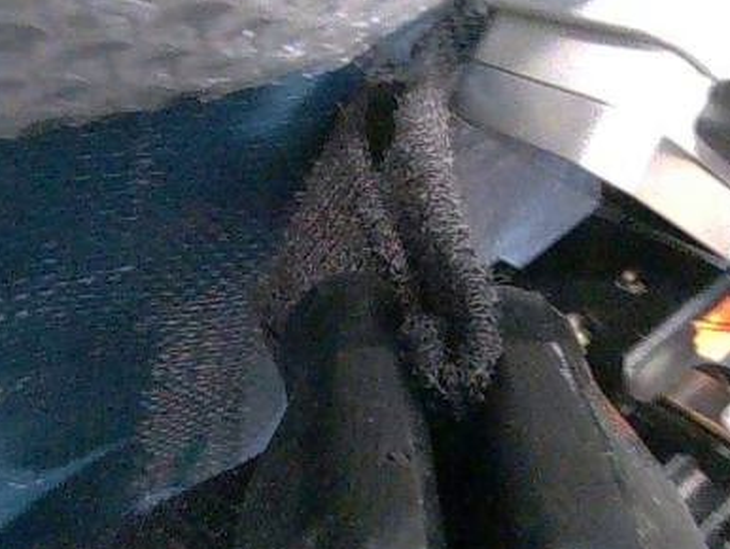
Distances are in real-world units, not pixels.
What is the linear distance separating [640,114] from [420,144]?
2.8cm

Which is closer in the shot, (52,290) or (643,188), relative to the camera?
(643,188)

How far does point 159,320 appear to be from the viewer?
0.156 m

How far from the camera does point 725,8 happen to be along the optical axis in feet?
0.301

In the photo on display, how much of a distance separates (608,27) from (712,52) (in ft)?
0.042

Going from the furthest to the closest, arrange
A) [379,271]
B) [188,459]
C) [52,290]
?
[188,459] → [52,290] → [379,271]

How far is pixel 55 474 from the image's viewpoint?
7.05 inches

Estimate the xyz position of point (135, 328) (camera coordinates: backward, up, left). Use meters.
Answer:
(-0.154, -0.011, 0.046)

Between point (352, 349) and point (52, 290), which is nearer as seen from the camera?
point (352, 349)

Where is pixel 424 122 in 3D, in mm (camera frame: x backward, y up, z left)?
(-87, 17, -7)

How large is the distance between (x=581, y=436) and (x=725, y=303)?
0.081m

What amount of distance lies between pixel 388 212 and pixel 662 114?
3.6 centimetres

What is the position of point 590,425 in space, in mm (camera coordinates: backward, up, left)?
(-65, -12, -19)

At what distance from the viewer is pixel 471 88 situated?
0.339ft

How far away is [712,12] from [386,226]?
0.047m

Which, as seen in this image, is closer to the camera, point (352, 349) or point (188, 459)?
point (352, 349)

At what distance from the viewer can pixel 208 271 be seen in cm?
15.3

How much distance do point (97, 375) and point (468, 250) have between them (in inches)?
4.21

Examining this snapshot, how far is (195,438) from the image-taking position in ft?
0.679

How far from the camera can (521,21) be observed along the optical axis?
3.92 inches

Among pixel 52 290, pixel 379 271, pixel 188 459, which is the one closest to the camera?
pixel 379 271

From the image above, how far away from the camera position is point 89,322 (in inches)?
5.61

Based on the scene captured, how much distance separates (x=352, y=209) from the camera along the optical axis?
0.092 meters
